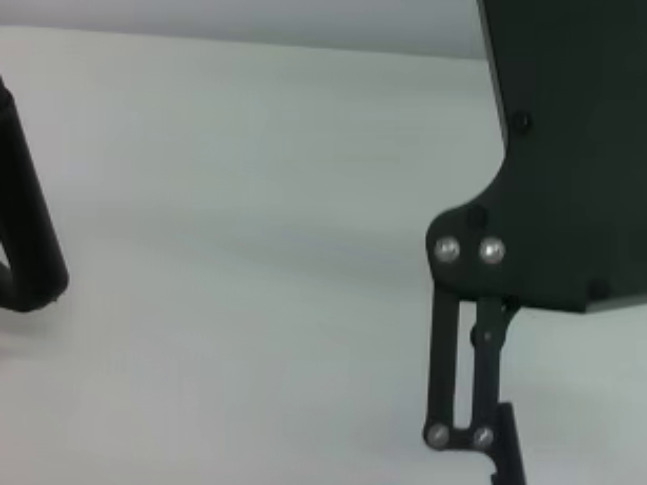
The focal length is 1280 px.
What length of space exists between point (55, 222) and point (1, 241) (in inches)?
4.95

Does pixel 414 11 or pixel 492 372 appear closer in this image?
pixel 492 372

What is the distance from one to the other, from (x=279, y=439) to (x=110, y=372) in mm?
77

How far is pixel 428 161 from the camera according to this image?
0.659 metres

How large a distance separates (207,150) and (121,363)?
210 mm

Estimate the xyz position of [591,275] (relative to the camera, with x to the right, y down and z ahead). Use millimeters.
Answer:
(57, 7, 272)

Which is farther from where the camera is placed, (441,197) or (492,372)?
(441,197)

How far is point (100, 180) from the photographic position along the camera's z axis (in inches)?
25.06

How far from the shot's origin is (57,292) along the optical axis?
18.70 inches

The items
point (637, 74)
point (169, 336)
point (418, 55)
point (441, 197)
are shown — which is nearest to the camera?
point (637, 74)

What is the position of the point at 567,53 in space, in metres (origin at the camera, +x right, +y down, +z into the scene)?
(0.053, -0.041, 0.273)

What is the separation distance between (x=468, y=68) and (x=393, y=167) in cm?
16.7

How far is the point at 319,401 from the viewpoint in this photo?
1.508 feet

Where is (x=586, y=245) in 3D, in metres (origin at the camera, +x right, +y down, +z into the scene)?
(0.056, 0.001, 0.272)

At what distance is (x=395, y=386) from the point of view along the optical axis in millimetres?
468

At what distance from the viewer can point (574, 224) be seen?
27.2 cm

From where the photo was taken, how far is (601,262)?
27.1cm

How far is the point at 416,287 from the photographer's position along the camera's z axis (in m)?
0.536

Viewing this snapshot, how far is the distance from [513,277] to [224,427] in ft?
0.636

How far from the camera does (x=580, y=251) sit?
0.893ft

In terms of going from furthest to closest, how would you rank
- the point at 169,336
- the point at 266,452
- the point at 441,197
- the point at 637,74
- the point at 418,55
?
1. the point at 418,55
2. the point at 441,197
3. the point at 169,336
4. the point at 266,452
5. the point at 637,74

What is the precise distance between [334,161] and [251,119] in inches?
2.94
